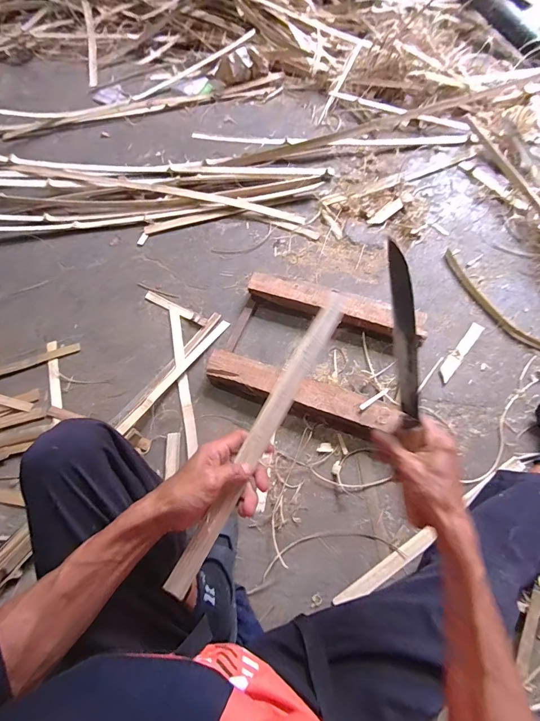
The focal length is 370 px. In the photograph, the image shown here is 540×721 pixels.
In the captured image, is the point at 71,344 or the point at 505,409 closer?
the point at 505,409

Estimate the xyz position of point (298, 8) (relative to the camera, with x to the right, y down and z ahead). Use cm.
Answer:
(9.6, -118.9, 125.0)

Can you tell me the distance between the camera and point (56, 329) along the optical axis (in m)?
0.861

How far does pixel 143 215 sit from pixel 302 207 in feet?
1.410

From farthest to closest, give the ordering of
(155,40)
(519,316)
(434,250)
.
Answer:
(155,40) → (434,250) → (519,316)

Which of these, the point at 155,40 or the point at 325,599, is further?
the point at 155,40

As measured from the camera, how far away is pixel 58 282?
92.7 centimetres

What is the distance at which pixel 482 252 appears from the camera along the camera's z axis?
89.3cm

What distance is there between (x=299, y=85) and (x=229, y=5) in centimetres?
41.0

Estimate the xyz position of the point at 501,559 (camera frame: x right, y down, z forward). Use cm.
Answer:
(32.0, 27.5, 51.0)

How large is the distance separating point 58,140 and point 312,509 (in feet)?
4.307

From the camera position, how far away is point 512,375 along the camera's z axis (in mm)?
756

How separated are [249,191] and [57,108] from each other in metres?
0.809

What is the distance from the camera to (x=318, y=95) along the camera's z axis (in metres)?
1.186

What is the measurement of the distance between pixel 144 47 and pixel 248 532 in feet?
5.370

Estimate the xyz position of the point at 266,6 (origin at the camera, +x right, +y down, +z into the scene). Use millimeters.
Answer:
(-12, -1192, 1246)

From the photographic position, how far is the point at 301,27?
1252mm

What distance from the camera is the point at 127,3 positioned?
1377mm

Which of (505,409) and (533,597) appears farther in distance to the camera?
(505,409)

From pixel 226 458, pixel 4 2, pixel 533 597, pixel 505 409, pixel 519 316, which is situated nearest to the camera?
pixel 226 458

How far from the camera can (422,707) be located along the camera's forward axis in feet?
1.342

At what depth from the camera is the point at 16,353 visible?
841 mm

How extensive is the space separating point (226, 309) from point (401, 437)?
560mm
